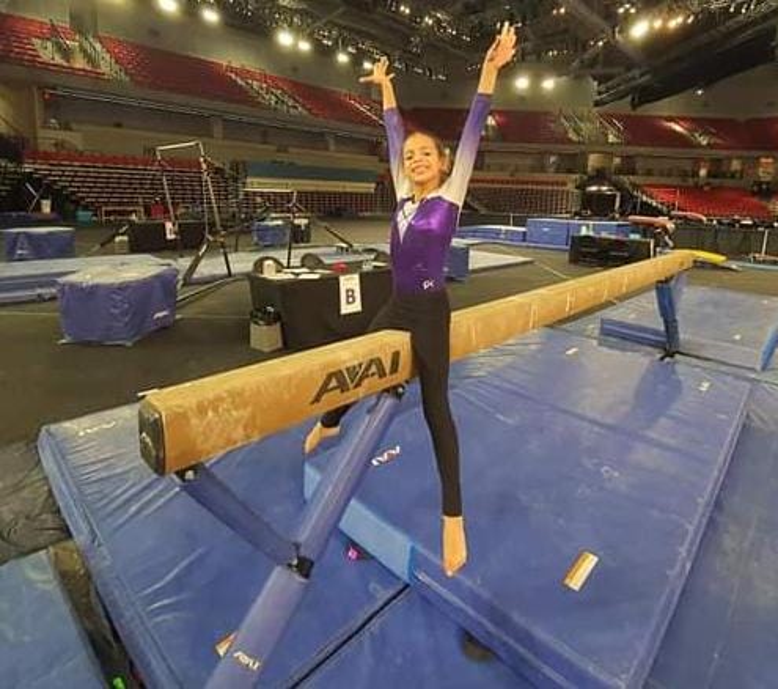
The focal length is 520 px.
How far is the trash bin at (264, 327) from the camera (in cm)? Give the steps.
Edges: (266, 306), (266, 353)
Real size ≈ 40.4 cm
Apparent size = 353 - 306 = 47 px
Depth = focal length × real size / apparent size = 520 × 40.4 / 47 = 447.0 cm
